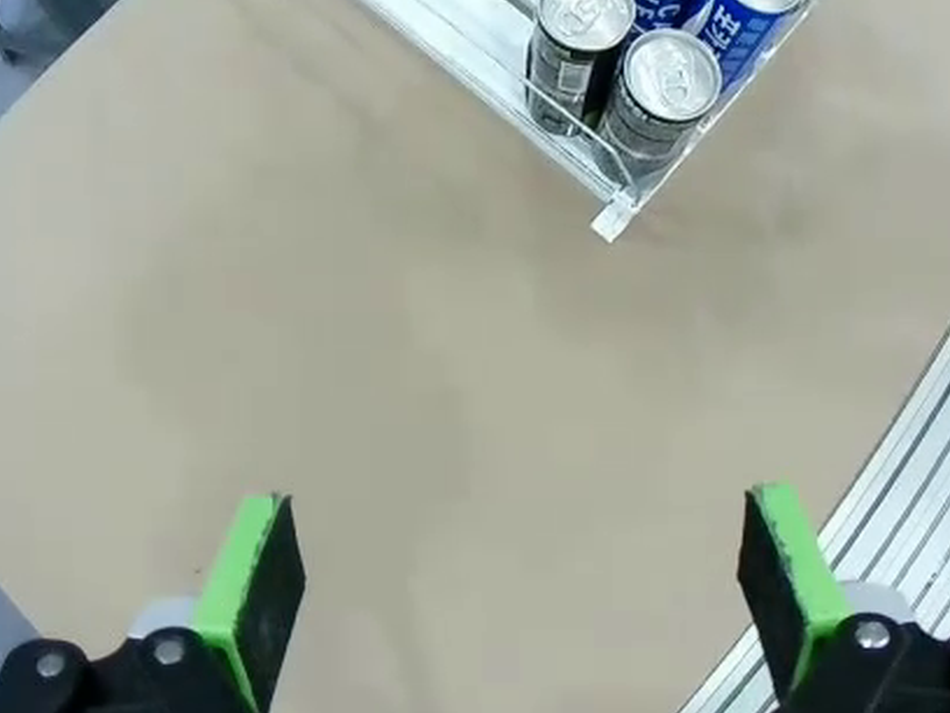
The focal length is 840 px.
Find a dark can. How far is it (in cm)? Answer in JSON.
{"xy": [583, 17], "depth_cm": 42.6}
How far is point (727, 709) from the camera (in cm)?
57.3
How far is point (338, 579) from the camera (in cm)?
45.9
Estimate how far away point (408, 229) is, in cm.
51.8
